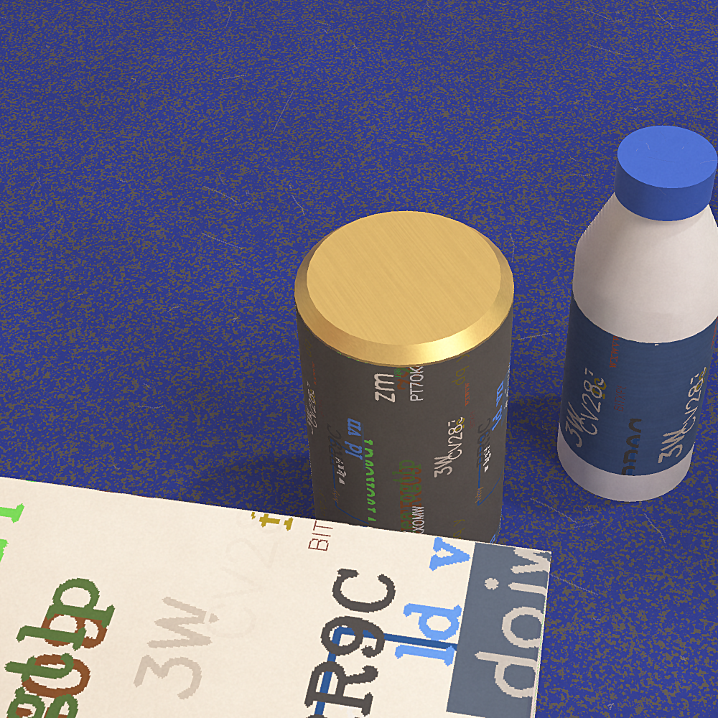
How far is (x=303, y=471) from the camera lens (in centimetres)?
54.4

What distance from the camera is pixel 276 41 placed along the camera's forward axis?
73.4 cm

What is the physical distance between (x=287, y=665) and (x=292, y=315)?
31.0cm

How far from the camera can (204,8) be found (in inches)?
29.77

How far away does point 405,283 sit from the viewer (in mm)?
435

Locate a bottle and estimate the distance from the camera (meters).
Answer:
(642, 320), 0.462 meters

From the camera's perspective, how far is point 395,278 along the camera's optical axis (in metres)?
0.436

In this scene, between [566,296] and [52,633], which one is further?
[566,296]

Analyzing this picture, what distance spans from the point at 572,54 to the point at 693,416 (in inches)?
10.63

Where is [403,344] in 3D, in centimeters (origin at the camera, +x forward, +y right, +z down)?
(41.8, 1.3, -0.4)

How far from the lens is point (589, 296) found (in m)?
0.470

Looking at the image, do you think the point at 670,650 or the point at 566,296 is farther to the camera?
the point at 566,296

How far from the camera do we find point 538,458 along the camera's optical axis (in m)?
0.544

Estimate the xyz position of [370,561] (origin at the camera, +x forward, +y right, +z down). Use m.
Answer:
(0.318, 0.002, 0.044)

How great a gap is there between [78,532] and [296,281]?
13.8 cm

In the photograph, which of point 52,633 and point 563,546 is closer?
point 52,633

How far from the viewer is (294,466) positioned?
546mm

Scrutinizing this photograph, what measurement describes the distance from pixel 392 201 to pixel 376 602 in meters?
0.357
